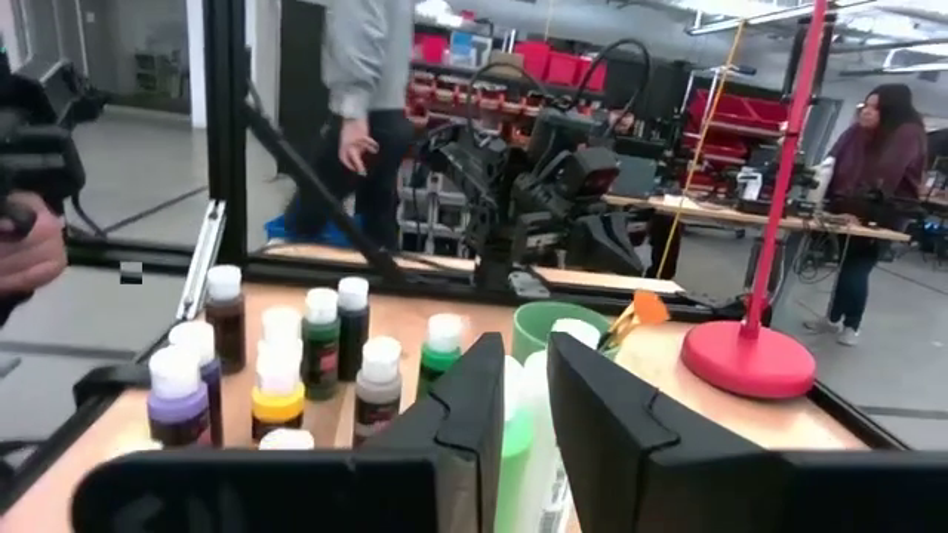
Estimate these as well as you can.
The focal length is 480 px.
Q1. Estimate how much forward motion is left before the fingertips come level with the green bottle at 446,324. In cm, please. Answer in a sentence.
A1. Along the tool axis, the green bottle at 446,324 sits beyond the tool tip by 26.0 centimetres.

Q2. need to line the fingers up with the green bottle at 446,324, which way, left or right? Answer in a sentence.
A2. To bring the tool in line with the green bottle at 446,324, nudge it left.

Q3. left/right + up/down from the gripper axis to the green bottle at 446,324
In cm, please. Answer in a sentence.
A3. The sideways and vertical offset from the gripper's axis to the green bottle at 446,324 is 3.6 centimetres left and 12.7 centimetres down.

